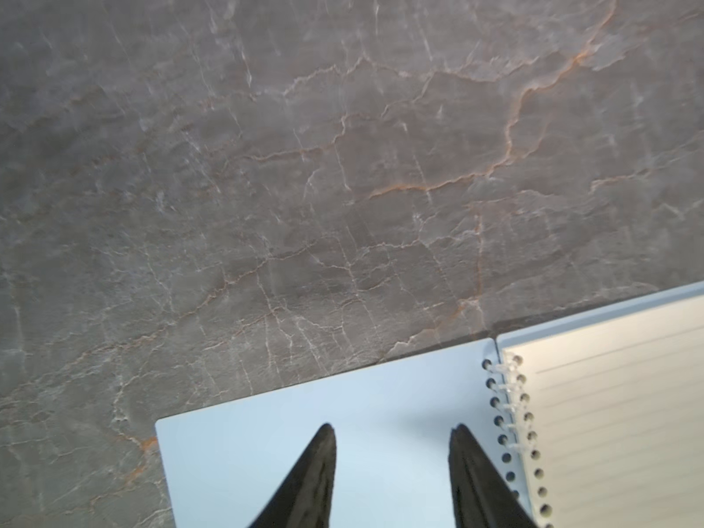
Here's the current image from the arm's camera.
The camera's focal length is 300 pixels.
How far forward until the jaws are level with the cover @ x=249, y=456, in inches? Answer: 1.3
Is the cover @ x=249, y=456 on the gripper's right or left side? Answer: left
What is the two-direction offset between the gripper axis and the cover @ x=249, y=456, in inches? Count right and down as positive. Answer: [-3.0, 2.6]
